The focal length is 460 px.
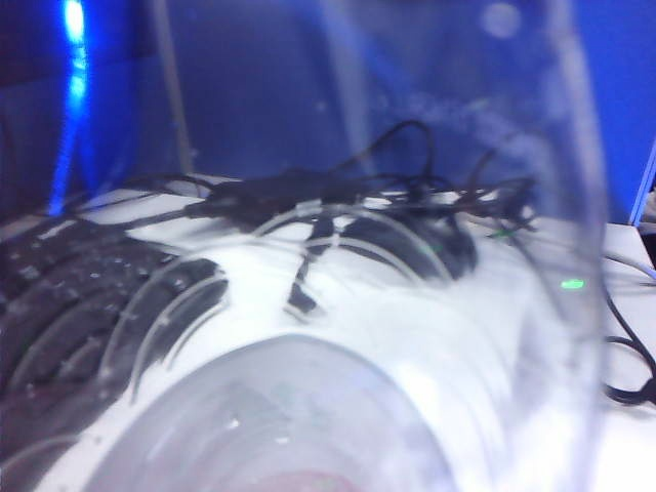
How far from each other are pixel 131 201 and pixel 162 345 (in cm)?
25.4

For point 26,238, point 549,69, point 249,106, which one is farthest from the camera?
point 249,106

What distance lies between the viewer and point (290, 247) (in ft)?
1.21

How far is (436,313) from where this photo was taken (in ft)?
1.01

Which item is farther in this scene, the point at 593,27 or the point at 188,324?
the point at 593,27

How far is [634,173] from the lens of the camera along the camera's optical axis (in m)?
0.43

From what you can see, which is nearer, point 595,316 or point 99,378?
point 99,378

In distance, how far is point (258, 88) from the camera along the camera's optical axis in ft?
1.91

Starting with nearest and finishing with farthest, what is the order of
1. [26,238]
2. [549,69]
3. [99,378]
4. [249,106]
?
[99,378] < [26,238] < [549,69] < [249,106]

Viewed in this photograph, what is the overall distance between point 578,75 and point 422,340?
0.993 feet

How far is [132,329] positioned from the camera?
263 millimetres

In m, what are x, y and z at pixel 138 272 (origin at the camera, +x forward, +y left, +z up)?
(0.303, 0.128, -0.016)

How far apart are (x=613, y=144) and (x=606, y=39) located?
9.2 centimetres

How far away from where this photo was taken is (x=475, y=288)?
33.5 centimetres

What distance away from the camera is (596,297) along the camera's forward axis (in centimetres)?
35.8

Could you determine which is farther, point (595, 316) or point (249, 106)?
point (249, 106)

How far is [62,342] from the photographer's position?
0.24 meters

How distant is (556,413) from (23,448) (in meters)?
0.27

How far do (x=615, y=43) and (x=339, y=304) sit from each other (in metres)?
0.33

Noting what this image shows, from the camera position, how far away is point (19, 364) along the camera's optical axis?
230 millimetres

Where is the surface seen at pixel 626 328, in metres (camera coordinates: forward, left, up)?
(0.325, -0.201, -0.056)

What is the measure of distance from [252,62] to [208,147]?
0.451 feet

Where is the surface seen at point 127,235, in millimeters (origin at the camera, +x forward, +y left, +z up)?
(338, 151, 9)
